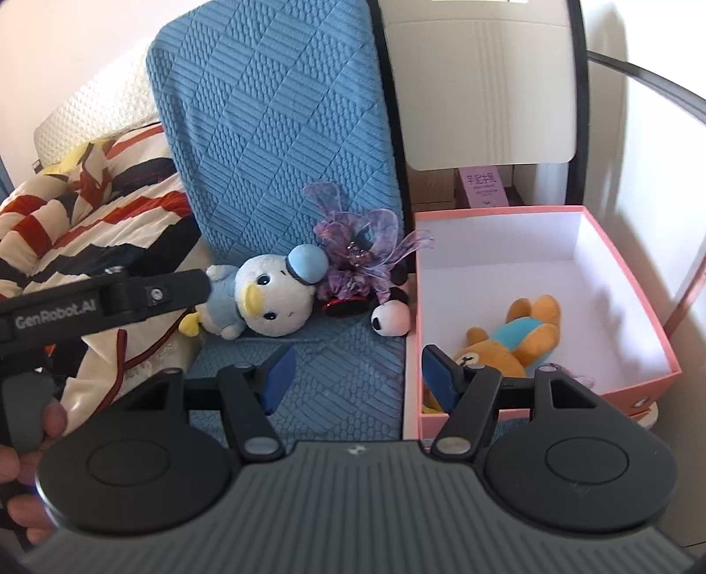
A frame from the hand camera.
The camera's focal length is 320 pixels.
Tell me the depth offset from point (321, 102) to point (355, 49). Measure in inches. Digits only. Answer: -2.2
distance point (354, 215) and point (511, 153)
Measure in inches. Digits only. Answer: 10.3
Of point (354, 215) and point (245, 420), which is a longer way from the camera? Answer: point (354, 215)
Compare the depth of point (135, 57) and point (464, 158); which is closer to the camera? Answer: point (464, 158)
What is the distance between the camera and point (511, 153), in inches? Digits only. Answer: 17.1
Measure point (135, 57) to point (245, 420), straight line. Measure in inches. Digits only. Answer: 55.3
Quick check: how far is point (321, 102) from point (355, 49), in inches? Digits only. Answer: 3.3
